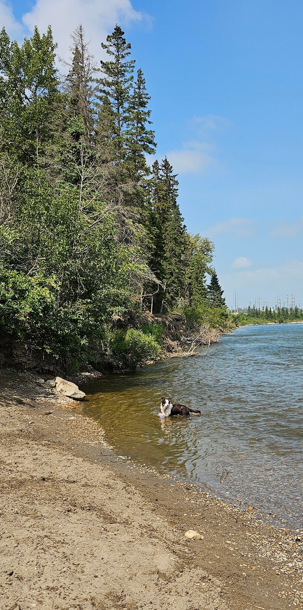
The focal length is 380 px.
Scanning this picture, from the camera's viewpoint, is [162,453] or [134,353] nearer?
[162,453]

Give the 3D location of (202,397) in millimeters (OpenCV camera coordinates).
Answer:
(1907, 3488, 14307)

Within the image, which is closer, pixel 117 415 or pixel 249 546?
pixel 249 546

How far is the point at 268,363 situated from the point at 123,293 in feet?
45.3

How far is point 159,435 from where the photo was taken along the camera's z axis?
31.4ft

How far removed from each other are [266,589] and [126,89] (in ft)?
104

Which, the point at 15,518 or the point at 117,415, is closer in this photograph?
the point at 15,518

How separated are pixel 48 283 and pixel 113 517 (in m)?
8.65

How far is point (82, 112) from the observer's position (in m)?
22.7

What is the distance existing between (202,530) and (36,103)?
89.5 ft

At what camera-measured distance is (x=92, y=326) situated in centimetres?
1483

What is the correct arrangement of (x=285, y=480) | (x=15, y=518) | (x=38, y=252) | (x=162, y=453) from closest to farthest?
(x=15, y=518) → (x=285, y=480) → (x=162, y=453) → (x=38, y=252)

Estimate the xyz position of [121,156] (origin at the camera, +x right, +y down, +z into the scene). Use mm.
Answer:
(-2168, -10560, 27019)

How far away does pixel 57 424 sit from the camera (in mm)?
9586

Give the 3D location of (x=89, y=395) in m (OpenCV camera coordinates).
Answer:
(-2.29, 3.35, 14.06)

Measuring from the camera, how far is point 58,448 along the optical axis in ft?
24.7

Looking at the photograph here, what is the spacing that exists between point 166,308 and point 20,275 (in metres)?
26.1

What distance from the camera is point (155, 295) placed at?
35332 mm

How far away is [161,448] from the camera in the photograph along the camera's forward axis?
8.59 meters

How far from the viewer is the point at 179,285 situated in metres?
39.5

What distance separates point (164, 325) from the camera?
113ft

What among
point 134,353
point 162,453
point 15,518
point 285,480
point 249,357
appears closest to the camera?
point 15,518

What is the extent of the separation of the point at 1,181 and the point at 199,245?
164 ft
